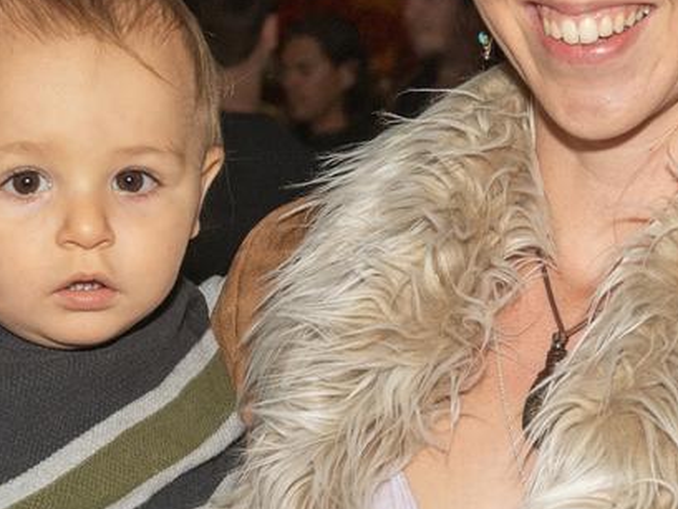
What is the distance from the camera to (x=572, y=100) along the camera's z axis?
66.2 inches

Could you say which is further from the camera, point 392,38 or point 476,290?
point 392,38

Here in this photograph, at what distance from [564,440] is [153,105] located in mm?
536

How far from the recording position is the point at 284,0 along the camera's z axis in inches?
428

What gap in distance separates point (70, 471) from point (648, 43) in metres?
0.70

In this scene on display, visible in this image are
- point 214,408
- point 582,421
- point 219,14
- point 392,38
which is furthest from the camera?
point 392,38

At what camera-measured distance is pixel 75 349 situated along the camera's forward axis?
73.3 inches

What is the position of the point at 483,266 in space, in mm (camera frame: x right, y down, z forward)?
(145, 12, 1808)

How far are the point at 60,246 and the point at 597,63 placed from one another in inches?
21.7

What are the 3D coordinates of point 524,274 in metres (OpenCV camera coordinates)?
(0.19, 0.02, 1.83)

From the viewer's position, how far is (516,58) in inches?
67.2

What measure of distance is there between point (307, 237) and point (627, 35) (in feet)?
1.42

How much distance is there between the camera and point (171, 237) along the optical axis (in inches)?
72.0

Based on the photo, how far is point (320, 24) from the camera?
6.15 metres

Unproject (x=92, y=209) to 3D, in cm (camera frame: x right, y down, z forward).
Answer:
(-24, -4, 178)

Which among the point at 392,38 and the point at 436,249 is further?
the point at 392,38

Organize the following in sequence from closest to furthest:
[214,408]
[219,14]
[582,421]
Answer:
[582,421] < [214,408] < [219,14]

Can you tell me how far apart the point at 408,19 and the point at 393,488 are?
169 inches

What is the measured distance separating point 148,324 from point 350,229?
0.25m

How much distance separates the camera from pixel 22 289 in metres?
1.79

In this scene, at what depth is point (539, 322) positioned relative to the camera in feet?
5.96

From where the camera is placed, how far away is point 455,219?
183cm
